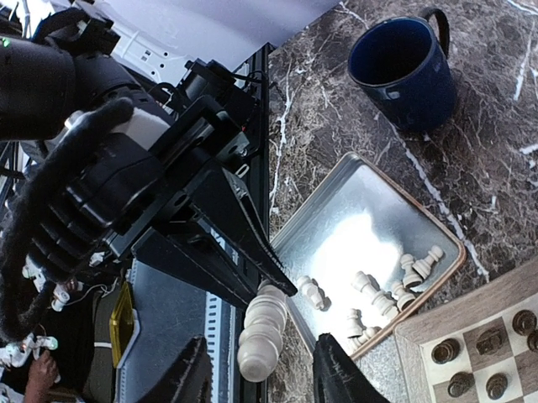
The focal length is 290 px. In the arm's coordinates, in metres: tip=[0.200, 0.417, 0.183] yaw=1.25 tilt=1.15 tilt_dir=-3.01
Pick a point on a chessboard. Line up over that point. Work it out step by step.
Chessboard: at (469, 352)
Spot straight below the gripper: (262, 348)
Offset right in the picture ≈ 0.053 m
Offset up in the picture ≈ -0.019 m
Picture right, in the arm's axes = (cos(yaw), sin(yaw)) = (cos(1.25), sin(1.25)) = (0.315, 0.949)
Picture up, in the arm's axes = (-sin(yaw), cos(yaw)) = (-0.949, 0.315)
Move = offset right × picture right + offset up × picture up = 0.053 × (0.315, 0.949) + (-0.019) × (-0.949, 0.315) = (0.035, 0.044) m
New position = tip + move = (0.200, 0.417) + (0.035, 0.044) = (0.235, 0.461) m
Distance to move = √(0.035² + 0.044²) = 0.056 m
Already lined up (within 0.02 m)? 0.056 ≥ 0.02, so no
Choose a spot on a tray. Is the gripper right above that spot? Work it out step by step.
Tray: at (357, 222)
Spot straight below the gripper: (262, 348)
Offset right in the picture ≈ -0.034 m (as if seen from straight overhead; perspective puts the point's pixel right of the landing spot)
Offset up in the picture ≈ 0.119 m
Picture right, in the arm's axes = (cos(yaw), sin(yaw)) = (cos(1.25), sin(1.25)) = (0.315, 0.949)
Picture up, in the arm's axes = (-sin(yaw), cos(yaw)) = (-0.949, 0.315)
Move = offset right × picture right + offset up × picture up = -0.034 × (0.315, 0.949) + 0.119 × (-0.949, 0.315) = (-0.124, 0.005) m
New position = tip + move = (0.200, 0.417) + (-0.124, 0.005) = (0.076, 0.422) m
Distance to move = √((-0.124)² + 0.005²) = 0.124 m
Lined up (within 0.02 m)? 0.124 ≥ 0.02, so no
